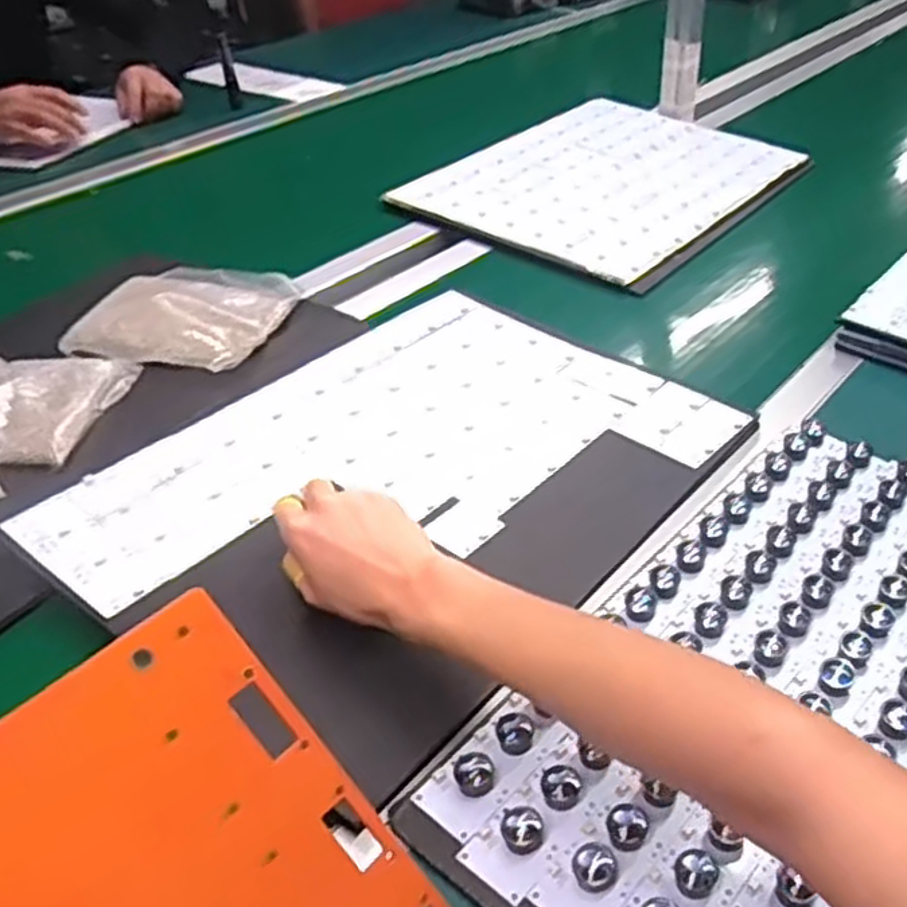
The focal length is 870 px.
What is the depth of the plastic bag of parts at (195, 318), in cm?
85.4
